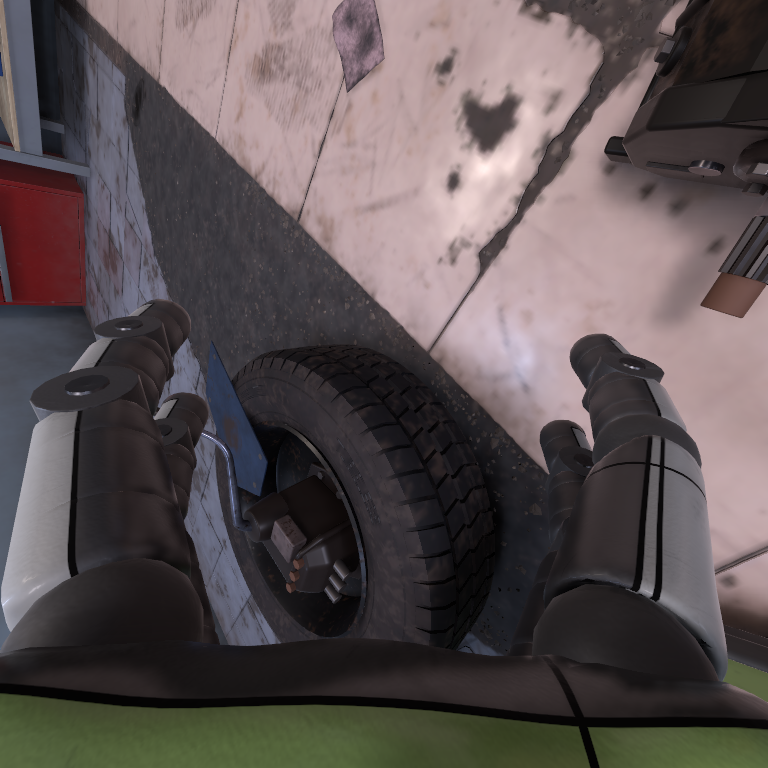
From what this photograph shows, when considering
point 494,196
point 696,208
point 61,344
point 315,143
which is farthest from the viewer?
point 61,344

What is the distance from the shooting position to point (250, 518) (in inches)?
20.81

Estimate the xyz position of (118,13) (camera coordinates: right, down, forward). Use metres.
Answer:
(-0.857, -1.196, 1.168)

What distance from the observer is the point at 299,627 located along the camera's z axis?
61.6 cm

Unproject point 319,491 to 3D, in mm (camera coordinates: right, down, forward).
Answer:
(-105, 175, 590)

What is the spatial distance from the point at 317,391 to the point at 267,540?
0.269m

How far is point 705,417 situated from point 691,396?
23mm

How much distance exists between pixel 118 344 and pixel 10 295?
267.1 cm

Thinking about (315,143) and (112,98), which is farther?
(112,98)

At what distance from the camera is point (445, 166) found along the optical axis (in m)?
0.490

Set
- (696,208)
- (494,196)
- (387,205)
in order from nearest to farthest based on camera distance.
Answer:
(696,208), (494,196), (387,205)

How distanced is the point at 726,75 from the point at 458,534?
0.436 m

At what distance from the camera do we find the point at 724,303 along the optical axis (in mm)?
242

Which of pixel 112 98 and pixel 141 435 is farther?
pixel 112 98

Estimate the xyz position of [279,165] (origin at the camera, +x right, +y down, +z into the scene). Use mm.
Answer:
(-211, -441, 731)

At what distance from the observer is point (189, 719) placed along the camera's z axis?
2.7 centimetres

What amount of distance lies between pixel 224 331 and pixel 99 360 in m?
1.021

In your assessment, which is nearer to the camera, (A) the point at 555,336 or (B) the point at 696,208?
(B) the point at 696,208

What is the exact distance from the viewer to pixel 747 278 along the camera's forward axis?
23.3 cm

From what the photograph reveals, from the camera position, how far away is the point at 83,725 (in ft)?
0.086

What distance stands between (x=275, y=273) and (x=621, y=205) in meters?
0.654

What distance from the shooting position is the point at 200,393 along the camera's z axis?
1.198 metres

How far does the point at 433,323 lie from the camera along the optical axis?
1.778 feet
